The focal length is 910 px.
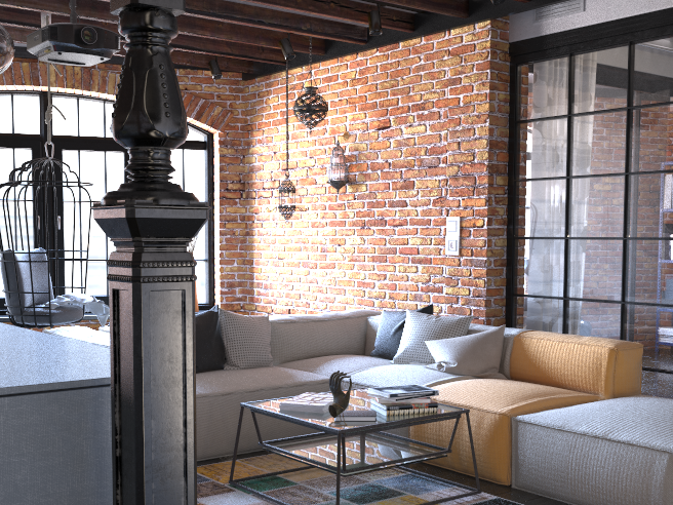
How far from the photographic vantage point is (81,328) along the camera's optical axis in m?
5.19

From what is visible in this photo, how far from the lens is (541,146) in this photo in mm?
5823

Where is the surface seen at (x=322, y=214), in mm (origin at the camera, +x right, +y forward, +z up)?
(-111, 7325, 305)

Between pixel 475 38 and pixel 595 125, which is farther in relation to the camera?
pixel 475 38

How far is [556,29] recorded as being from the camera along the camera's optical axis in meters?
5.69

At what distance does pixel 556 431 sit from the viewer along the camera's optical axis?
4.07 meters

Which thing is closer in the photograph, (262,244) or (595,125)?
(595,125)

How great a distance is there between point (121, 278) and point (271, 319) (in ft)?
13.1

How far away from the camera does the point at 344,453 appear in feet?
12.2

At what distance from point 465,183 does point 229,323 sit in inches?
72.7

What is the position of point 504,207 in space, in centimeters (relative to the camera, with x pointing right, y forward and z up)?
(110, 602, 29)

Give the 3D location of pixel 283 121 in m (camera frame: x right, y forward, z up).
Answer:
(-0.44, 7.75, 1.10)

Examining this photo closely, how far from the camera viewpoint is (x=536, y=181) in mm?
5857

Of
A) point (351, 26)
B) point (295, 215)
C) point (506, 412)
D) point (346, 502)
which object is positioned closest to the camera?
point (346, 502)

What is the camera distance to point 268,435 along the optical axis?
5.02 m

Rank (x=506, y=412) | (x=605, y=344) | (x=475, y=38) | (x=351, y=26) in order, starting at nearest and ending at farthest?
(x=506, y=412) < (x=605, y=344) < (x=475, y=38) < (x=351, y=26)

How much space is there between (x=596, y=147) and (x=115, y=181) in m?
41.1

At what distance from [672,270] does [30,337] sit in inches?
138

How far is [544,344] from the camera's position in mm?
5104

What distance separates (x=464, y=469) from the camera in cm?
450

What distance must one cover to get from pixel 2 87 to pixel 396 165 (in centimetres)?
341

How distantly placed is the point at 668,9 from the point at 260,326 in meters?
2.97
